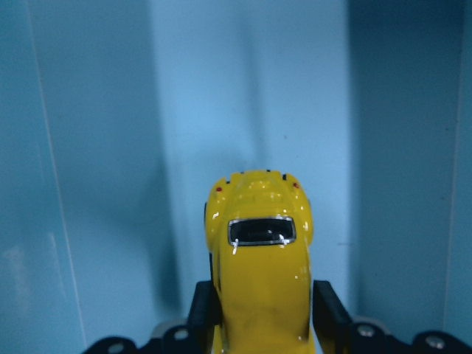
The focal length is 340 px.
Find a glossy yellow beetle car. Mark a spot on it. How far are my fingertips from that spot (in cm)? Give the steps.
Where the fingertips would meet: at (263, 302), depth ≈ 16.0 cm
Glossy yellow beetle car: at (258, 212), depth ≈ 14.2 cm
Forward = object depth − fingertip depth = 14.2 − 16.0 = -1.8 cm
Right of the fingertips ≈ -0.3 cm
Down from the fingertips ≈ -4.5 cm
Total distance = √(forward² + right² + down²) = √((-1.8)² + (-0.3)² + (-4.5)²) = 4.9 cm
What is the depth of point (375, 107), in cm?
18.1
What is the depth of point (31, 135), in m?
0.178
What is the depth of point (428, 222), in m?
0.195
